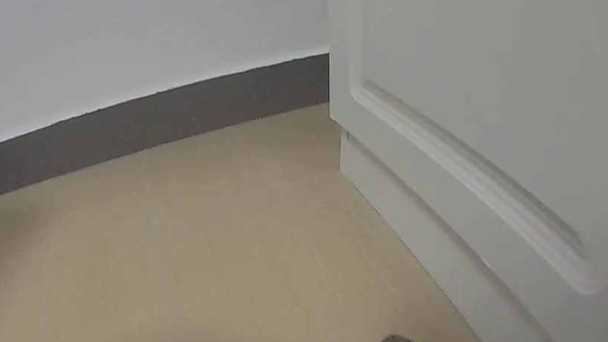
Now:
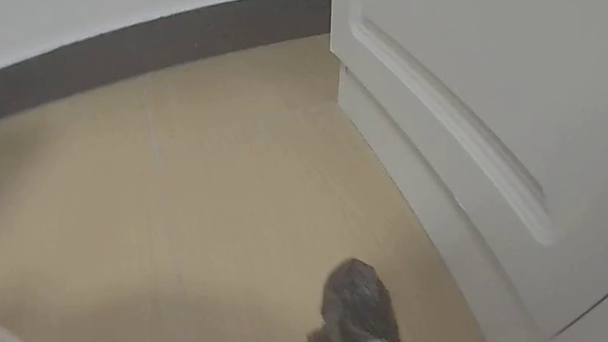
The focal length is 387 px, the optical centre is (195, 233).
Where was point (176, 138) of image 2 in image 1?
[176, 214]
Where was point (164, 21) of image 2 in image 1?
[160, 97]
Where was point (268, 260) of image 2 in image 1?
[282, 339]
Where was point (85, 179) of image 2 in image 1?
[82, 259]
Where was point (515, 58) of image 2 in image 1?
[533, 100]
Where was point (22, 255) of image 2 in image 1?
[14, 340]
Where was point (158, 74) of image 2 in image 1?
[155, 151]
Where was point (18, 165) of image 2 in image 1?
[12, 245]
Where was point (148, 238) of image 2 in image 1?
[150, 321]
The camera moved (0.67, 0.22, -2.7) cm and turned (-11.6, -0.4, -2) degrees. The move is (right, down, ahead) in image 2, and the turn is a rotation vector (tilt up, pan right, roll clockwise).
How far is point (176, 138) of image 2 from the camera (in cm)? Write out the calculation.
In image 1: (176, 214)
Lens distortion: small
Corrected for the turn = (176, 214) rotated by (11.6, 0.4, 2) degrees = (180, 133)
Shift in y = 133 - 138 = -5 px, too small to triangulate
Depth by eye ≈ 52.4 cm
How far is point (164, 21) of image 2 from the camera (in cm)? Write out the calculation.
In image 1: (160, 97)
Lens distortion: too large to triangulate
Depth by eye ≈ 57.2 cm
